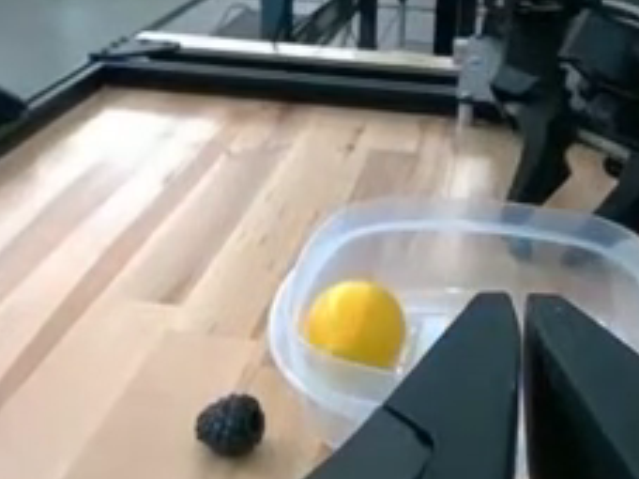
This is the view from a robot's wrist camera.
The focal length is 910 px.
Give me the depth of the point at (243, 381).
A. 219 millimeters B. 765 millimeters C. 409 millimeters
C.
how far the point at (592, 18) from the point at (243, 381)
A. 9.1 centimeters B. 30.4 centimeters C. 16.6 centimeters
B.
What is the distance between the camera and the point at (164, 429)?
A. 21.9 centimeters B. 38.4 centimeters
B.
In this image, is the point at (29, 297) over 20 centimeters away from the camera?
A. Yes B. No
A.
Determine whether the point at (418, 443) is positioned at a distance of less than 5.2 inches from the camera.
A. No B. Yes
B.
